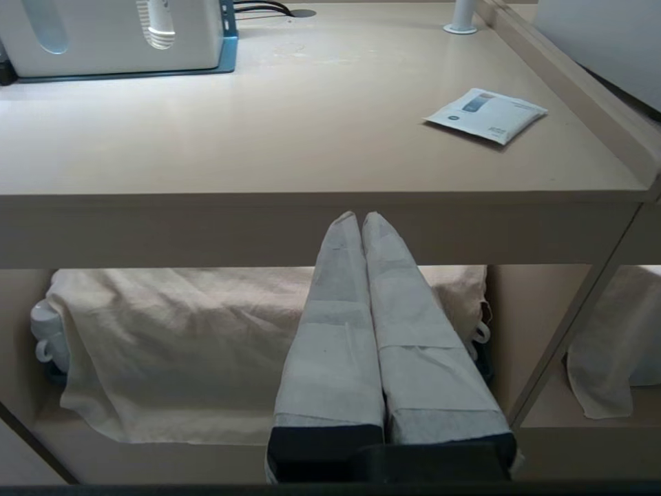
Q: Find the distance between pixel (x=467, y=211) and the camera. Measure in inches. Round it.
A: I'd estimate 17 in.
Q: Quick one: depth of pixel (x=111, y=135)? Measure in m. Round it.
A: 0.50 m from the camera.
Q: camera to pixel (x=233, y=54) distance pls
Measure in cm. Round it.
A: Somewhere near 68 cm.
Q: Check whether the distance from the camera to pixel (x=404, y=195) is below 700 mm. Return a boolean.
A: true
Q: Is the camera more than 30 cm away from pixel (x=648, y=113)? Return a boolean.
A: true
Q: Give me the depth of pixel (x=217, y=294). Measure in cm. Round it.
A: About 74 cm.
